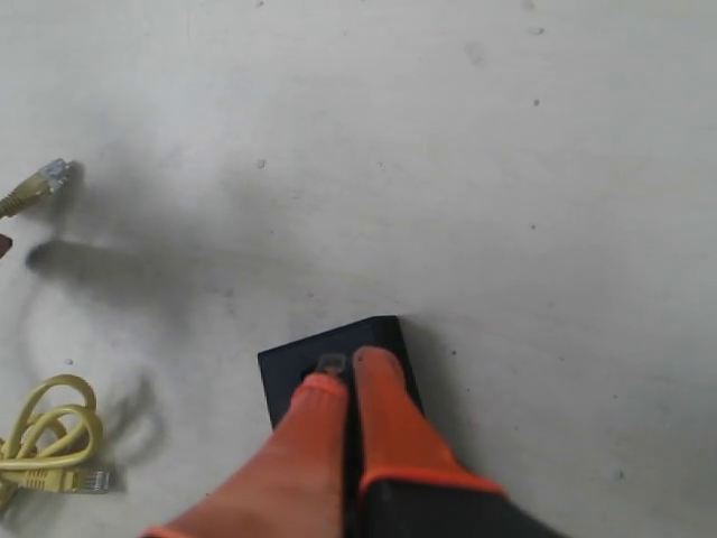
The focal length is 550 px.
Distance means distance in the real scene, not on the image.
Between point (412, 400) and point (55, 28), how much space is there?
29.4 cm

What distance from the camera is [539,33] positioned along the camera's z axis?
8.00 inches

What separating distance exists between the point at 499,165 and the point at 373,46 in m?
0.076

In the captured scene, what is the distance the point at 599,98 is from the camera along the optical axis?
0.630 feet

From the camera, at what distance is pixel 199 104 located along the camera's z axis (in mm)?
270

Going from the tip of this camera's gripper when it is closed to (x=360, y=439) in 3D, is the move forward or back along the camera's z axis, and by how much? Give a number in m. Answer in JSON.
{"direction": "back", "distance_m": 0.020}

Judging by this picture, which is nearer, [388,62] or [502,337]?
[502,337]

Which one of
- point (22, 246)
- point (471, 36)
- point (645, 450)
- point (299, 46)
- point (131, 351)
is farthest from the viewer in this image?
point (22, 246)

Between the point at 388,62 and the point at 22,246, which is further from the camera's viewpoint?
the point at 22,246

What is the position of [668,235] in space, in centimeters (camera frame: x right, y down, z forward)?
(10.0, -0.3, 17.9)

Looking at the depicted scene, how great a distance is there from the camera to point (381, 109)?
8.96 inches

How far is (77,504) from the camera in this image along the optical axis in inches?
10.92

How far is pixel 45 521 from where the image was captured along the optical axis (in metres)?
0.286

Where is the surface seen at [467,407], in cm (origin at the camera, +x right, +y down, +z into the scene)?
(4.0, 5.9, 20.0)

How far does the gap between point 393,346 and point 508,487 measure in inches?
2.40

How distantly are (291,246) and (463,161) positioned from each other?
0.266 ft

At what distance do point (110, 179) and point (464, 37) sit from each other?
19.3cm

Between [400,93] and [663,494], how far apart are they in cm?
16.7

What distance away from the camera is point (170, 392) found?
0.259 meters

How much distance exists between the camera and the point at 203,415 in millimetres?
250

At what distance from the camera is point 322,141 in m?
0.238

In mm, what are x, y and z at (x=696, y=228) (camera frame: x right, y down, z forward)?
(107, -6, 176)

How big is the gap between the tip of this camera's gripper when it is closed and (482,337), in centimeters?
9.3

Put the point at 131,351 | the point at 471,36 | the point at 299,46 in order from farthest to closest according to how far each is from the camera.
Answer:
the point at 131,351
the point at 299,46
the point at 471,36

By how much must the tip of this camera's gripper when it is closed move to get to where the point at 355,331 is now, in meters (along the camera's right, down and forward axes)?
(0.000, -0.001, 0.076)

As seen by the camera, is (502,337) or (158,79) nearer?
(502,337)

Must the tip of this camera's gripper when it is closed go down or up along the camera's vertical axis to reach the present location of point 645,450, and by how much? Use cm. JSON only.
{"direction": "down", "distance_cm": 3.2}
